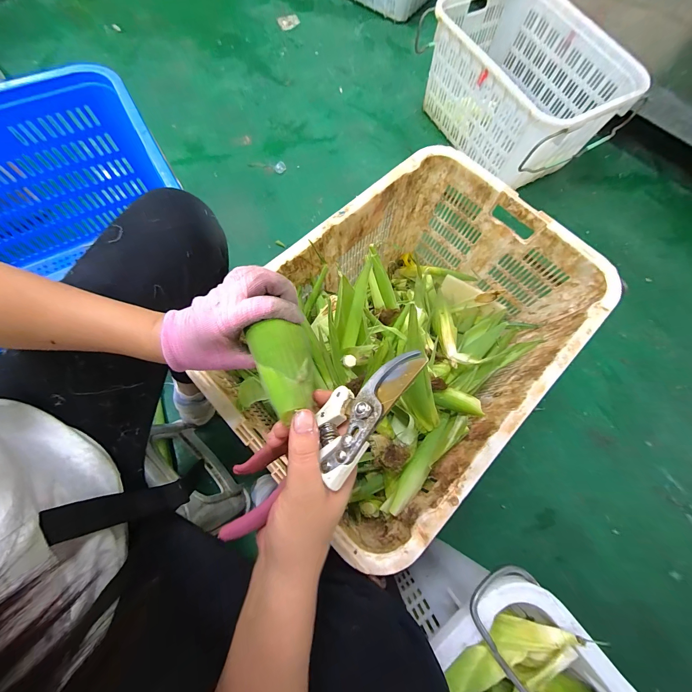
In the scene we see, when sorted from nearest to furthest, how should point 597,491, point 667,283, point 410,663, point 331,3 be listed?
point 410,663
point 597,491
point 667,283
point 331,3

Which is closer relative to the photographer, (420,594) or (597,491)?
(420,594)

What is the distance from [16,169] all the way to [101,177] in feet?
0.530

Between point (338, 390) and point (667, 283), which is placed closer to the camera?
point (338, 390)

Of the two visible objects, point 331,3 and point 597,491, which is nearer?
point 597,491

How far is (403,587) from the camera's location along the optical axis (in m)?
0.563

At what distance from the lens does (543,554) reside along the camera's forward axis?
0.701 metres

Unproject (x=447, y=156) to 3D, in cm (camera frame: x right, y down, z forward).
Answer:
(21.3, -39.6, 61.1)

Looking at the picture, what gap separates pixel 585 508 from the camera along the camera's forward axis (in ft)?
2.500

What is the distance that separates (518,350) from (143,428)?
695 millimetres

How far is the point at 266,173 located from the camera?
104.6 cm

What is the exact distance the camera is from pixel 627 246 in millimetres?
1019

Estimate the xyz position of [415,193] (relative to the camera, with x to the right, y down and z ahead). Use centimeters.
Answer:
(16.5, -36.0, 69.2)

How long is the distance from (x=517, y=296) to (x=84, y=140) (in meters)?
1.144

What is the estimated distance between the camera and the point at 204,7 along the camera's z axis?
132.3cm

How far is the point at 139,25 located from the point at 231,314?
1.914 m

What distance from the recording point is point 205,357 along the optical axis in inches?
11.92

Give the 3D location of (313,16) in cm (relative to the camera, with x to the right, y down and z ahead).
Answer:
(-15.2, -152.7, 135.8)

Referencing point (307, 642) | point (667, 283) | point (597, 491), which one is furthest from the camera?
point (667, 283)

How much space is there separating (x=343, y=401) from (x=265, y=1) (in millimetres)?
1983

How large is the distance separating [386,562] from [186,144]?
1380 mm

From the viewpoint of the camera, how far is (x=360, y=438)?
216 mm

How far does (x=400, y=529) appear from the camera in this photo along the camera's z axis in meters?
0.433
